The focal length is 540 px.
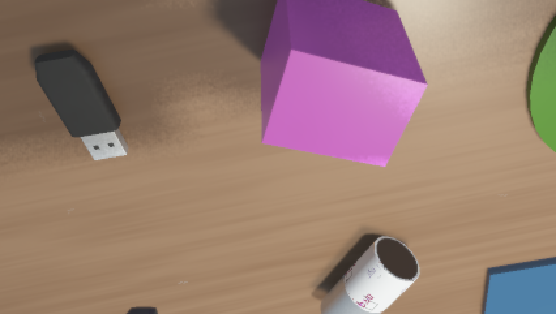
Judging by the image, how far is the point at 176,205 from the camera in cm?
23.5

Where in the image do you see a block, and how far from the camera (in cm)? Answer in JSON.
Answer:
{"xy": [337, 76], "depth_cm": 14.3}

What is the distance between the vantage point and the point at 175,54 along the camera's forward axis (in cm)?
18.9

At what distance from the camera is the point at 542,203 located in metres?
0.24

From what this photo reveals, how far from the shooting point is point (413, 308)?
11.60 inches

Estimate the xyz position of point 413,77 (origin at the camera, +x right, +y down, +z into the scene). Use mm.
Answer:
(37, -22, 146)

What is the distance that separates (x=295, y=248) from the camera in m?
0.26

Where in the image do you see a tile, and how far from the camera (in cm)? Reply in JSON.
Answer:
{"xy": [554, 285], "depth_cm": 27.9}

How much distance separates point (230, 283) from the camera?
272 mm

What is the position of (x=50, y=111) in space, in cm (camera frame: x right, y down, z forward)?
(-7.8, -1.5, 20.3)

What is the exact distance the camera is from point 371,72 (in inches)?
5.61

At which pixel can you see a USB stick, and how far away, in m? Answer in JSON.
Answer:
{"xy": [81, 102], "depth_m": 0.192}

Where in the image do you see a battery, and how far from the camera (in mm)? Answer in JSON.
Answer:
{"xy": [370, 287], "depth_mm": 241}

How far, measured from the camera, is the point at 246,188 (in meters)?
0.23
